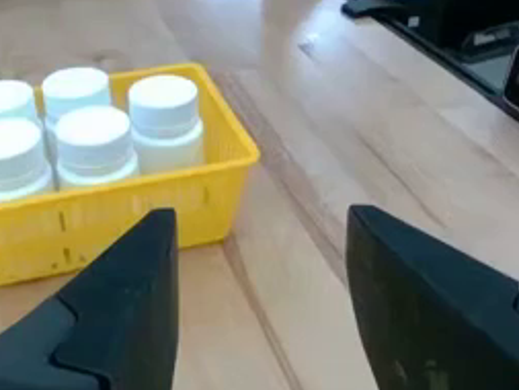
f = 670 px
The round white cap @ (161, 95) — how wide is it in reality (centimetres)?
3.3 centimetres

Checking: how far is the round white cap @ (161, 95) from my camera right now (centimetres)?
32.8 centimetres

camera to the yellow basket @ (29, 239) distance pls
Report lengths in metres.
0.299 metres

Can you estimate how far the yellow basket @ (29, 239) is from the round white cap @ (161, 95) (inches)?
3.6 inches

